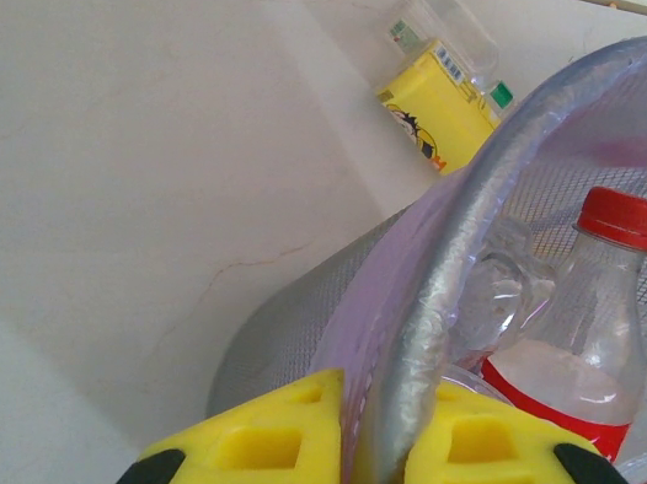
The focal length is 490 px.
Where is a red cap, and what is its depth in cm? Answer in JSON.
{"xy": [629, 220], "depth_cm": 18.4}
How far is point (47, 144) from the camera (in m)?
0.303
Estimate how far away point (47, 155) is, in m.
0.301
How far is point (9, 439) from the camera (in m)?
0.259
